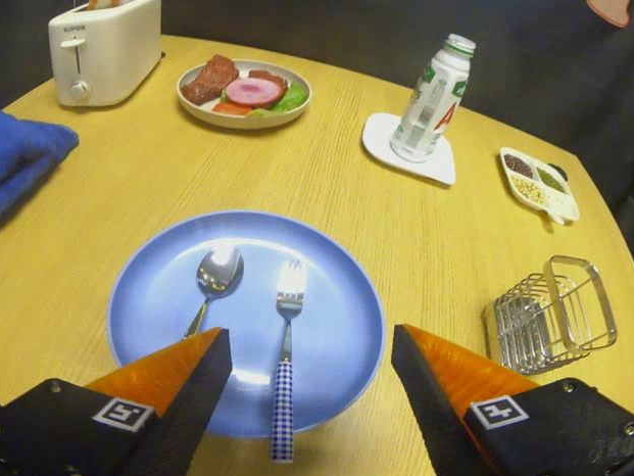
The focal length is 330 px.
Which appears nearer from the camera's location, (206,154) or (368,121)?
(206,154)

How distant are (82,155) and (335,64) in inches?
20.20

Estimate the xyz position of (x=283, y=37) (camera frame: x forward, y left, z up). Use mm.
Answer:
(553, 69, 456)

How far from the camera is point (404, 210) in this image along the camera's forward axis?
0.368m

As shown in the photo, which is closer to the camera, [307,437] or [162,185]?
[307,437]

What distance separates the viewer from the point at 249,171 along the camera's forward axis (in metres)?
0.355

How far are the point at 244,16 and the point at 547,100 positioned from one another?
0.671 meters

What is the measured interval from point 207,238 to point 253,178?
0.354 feet

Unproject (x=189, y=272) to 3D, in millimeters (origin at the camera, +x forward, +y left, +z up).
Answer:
(258, 103, -34)

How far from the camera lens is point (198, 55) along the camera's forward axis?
51.9cm

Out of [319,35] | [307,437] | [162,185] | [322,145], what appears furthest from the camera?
[319,35]

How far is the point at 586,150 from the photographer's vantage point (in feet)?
1.968

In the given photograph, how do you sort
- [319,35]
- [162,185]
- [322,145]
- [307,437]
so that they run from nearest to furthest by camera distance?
[307,437] < [162,185] < [322,145] < [319,35]

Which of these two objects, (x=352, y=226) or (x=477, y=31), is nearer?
(x=352, y=226)

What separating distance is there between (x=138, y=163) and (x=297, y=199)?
186 millimetres

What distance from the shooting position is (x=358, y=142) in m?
0.432

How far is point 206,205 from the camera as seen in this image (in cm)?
31.5

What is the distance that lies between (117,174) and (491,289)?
1.409 ft

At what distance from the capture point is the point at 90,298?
0.755 feet

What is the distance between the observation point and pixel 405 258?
326 millimetres

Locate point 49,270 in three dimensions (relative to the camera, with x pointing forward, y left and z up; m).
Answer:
(0.232, 0.241, -0.042)

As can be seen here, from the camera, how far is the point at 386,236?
34.0 cm

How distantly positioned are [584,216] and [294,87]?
56.3 centimetres
